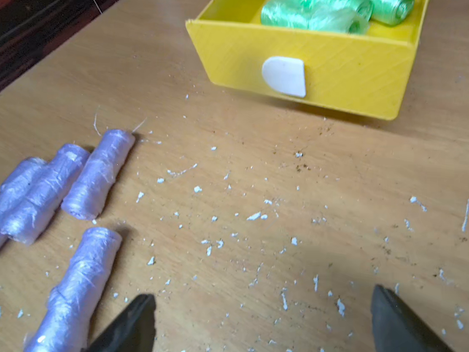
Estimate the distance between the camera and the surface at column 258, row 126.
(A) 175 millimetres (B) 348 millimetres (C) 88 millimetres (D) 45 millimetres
B
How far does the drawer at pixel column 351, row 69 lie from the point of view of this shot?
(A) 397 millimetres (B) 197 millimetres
B
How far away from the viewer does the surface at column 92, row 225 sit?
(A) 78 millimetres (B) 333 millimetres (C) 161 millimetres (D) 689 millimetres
B
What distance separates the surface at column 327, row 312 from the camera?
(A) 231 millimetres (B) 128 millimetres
A
